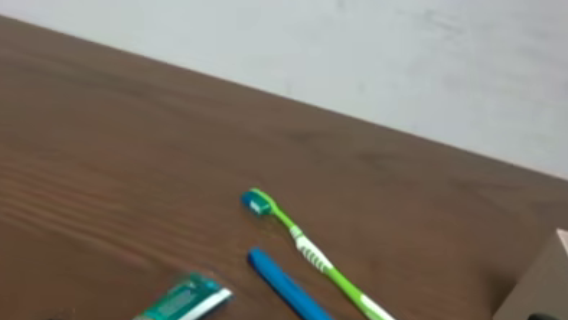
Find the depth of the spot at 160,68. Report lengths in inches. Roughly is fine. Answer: The spot at 160,68 sits about 24 in away.
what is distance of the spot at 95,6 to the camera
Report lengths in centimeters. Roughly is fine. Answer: 60 cm.
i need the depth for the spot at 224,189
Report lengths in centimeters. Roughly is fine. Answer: 42 cm from the camera.
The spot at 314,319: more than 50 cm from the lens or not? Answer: nope
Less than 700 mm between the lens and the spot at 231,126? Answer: yep
